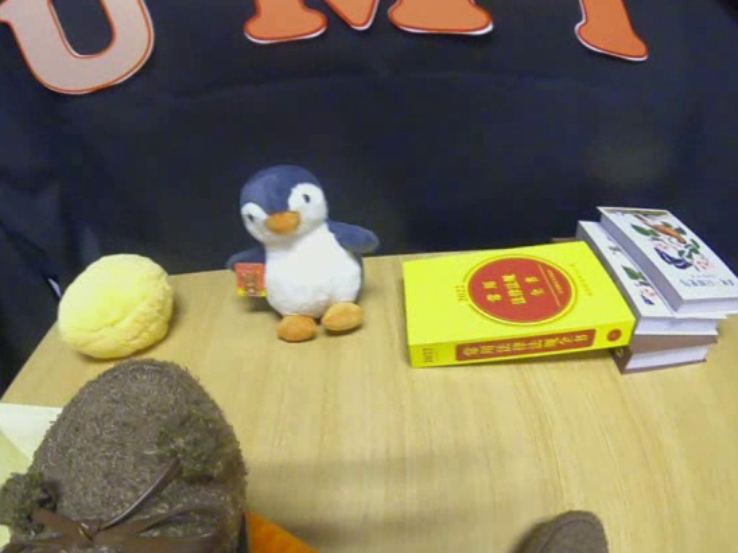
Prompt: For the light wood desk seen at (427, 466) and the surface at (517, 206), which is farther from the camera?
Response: the surface at (517, 206)

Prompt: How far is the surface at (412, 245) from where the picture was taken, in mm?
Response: about 780 mm

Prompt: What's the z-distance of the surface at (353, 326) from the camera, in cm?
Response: about 54.4 cm

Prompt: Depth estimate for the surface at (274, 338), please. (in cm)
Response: about 55.0 cm

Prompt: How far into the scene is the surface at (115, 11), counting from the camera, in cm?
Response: about 52.9 cm

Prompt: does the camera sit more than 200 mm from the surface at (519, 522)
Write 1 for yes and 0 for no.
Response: 1

